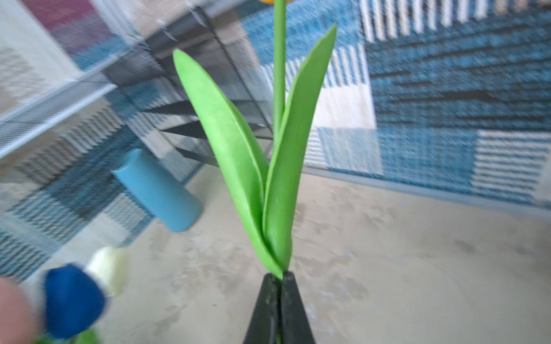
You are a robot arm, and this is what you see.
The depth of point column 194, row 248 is 21.6in.
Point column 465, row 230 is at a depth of 13.1in.
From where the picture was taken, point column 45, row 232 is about 23.4in away.
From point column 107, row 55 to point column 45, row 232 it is 18.5in.
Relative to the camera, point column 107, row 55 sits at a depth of 24.6in.
